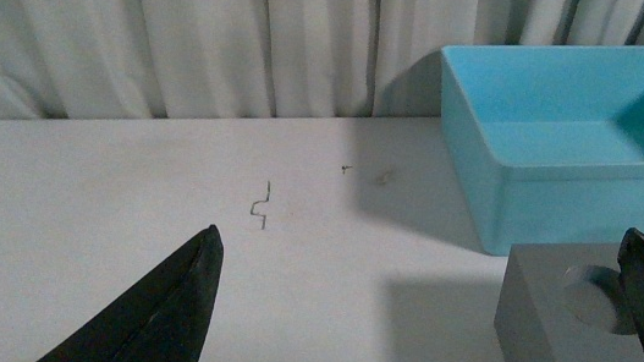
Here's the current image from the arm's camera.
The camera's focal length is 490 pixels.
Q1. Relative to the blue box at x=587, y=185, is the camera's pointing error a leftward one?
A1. Yes.

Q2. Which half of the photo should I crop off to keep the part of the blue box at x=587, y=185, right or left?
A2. Left.

